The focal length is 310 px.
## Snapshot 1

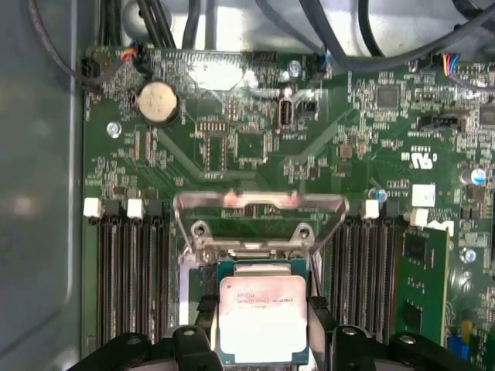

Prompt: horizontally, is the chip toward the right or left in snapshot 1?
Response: Right.

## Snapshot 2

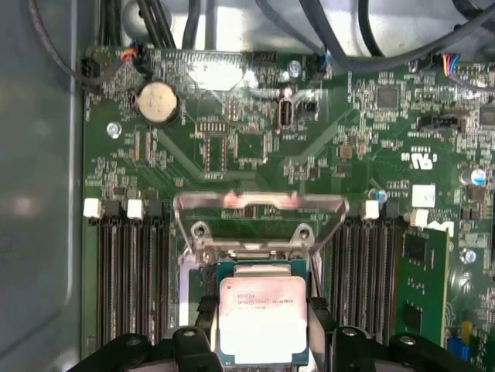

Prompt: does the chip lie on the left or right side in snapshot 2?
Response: Right.

